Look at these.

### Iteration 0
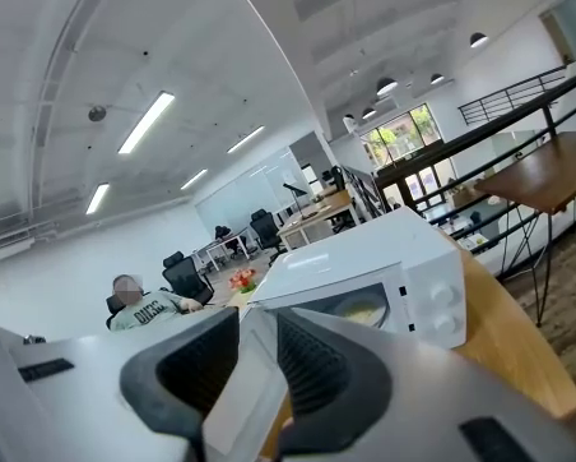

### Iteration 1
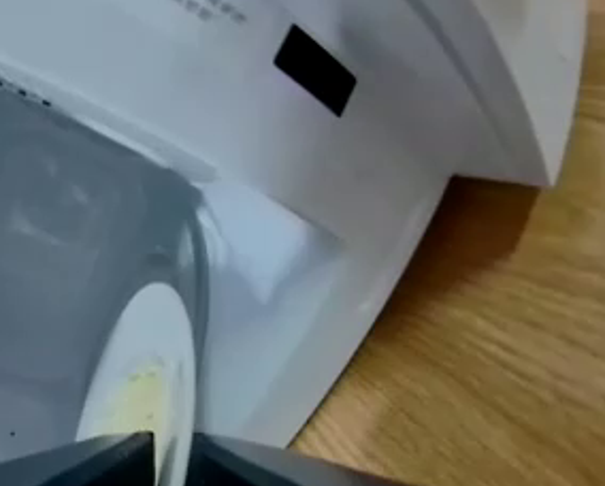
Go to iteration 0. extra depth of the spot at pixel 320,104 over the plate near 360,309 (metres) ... 2.15
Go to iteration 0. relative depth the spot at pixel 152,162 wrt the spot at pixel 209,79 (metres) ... 1.29
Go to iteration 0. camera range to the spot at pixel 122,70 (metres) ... 1.42
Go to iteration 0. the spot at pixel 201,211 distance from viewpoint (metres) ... 5.57
